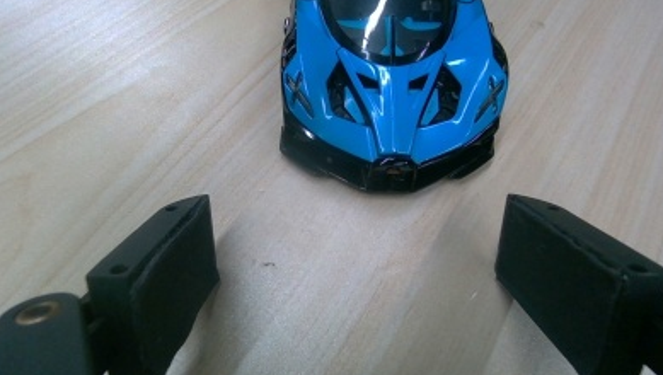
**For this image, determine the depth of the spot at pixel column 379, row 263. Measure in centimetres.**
It's roughly 10.5 cm from the lens.

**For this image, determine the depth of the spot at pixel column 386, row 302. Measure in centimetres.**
It's roughly 10.0 cm from the lens.

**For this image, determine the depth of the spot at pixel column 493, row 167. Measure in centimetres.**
It's roughly 12.2 cm from the lens.

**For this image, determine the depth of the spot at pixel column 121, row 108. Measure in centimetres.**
It's roughly 13.0 cm from the lens.

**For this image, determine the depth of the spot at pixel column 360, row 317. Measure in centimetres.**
It's roughly 9.7 cm from the lens.

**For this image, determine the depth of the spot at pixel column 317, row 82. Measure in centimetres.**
It's roughly 11.2 cm from the lens.

